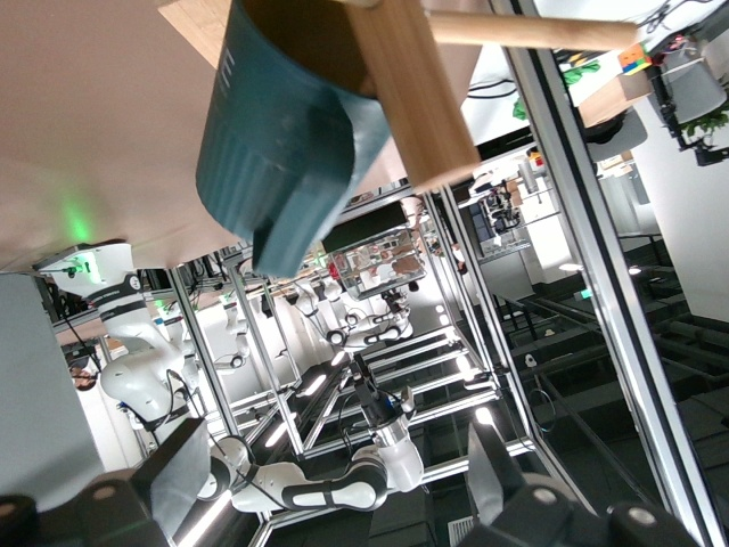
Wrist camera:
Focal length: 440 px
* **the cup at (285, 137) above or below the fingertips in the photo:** Above.
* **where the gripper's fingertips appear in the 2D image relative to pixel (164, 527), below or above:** Above.
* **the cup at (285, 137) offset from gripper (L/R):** 0.7 inches to the left.
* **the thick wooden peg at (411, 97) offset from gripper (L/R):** 0.9 inches to the right.
